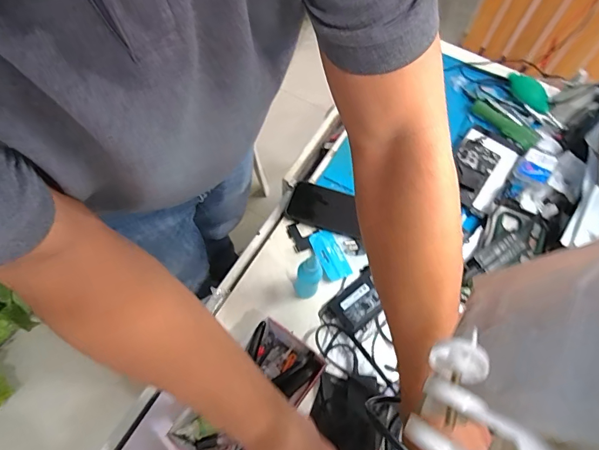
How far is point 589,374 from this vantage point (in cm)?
16.8

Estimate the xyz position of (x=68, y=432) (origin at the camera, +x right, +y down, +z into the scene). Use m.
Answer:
(-0.707, 0.635, 1.234)

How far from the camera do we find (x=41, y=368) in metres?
1.270

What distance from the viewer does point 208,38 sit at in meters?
0.280

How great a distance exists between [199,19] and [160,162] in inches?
4.75

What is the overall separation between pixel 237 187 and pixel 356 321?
0.347m

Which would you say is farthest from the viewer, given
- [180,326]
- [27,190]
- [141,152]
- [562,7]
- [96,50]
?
[562,7]

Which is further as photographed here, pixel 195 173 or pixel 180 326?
pixel 195 173

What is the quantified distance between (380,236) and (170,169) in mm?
196

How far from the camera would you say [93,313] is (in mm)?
324

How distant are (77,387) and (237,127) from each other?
4.355 feet

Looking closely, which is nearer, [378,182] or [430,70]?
[430,70]

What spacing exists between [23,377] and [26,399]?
0.065m

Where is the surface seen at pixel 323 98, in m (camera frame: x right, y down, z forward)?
(0.109, -0.583, 1.857)

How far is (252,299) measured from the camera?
2.046ft

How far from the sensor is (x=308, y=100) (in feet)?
6.128

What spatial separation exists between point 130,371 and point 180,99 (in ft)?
0.727

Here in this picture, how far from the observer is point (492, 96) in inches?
32.77

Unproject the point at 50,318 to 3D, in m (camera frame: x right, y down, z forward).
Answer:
(-0.200, 0.075, 0.324)

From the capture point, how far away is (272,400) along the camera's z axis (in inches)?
13.61

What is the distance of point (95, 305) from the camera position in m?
0.326

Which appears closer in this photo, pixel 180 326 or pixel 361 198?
pixel 180 326

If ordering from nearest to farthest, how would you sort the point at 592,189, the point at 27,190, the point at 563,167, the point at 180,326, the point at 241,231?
1. the point at 27,190
2. the point at 180,326
3. the point at 592,189
4. the point at 563,167
5. the point at 241,231
